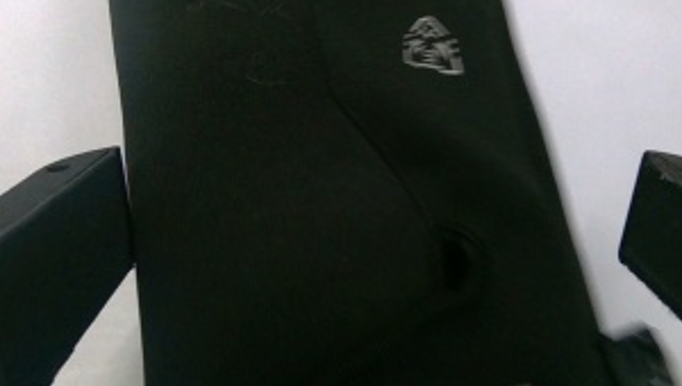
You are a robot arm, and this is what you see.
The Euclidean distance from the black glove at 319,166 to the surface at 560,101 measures 8.7 cm.
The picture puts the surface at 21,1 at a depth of 14.7 cm.
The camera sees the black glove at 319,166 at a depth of 9.4 cm.
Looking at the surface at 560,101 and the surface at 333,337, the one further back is the surface at 560,101.
